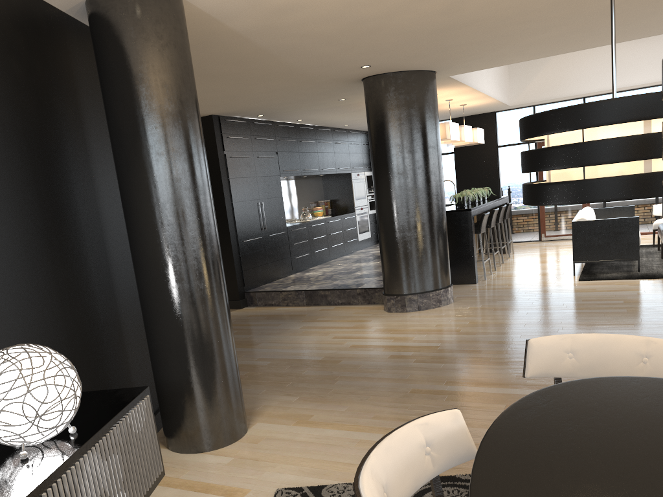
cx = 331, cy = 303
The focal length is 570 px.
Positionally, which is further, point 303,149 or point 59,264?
point 303,149

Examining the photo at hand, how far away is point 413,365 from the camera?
487 centimetres

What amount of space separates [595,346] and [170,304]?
2328mm

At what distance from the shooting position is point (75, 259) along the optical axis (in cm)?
321

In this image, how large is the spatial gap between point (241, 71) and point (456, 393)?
3.61 m

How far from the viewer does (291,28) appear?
13.9ft

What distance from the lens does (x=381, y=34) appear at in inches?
185

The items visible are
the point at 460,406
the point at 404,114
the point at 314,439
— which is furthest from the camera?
the point at 404,114

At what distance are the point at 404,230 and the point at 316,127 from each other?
465cm

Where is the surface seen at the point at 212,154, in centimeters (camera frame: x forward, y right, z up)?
(797, -166, 208)

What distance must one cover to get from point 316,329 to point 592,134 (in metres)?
5.14

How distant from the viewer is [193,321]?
11.4 ft

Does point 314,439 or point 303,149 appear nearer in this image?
point 314,439

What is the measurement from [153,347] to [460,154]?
10.1m

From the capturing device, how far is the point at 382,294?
24.5 feet

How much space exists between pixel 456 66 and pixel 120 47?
4381mm

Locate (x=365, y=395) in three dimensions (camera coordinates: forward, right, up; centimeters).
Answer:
(430, 26, -69)

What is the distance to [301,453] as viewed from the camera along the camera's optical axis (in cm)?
346

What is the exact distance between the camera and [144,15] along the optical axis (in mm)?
3150

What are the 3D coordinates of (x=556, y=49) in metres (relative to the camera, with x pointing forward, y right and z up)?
(6.15, 2.42, 2.73)

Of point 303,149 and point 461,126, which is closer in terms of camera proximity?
point 461,126

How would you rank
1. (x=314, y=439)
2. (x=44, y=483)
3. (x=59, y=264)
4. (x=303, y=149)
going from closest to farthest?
(x=44, y=483) < (x=59, y=264) < (x=314, y=439) < (x=303, y=149)

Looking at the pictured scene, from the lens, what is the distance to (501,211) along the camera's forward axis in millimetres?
9519
